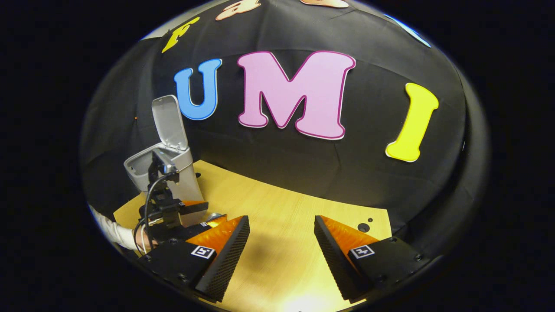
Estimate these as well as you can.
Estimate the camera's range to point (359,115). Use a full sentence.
The range from the camera to point (359,115) is 35.1 cm.
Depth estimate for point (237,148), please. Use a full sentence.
From where the picture was taken, point (237,148) is about 60.3 cm away.
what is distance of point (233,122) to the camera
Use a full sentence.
The camera's distance to point (233,122) comes out to 52.1 cm.
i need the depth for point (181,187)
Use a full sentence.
The depth at point (181,187) is 36.6 cm.
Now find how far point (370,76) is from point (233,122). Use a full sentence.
Between point (233,122) and point (370,76), the distance is 53.3 cm.
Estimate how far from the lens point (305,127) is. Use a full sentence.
The range from the camera to point (305,127) is 43.7 cm.
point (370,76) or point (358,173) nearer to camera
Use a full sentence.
Checking point (370,76) against point (358,173), the one with less depth is point (370,76).
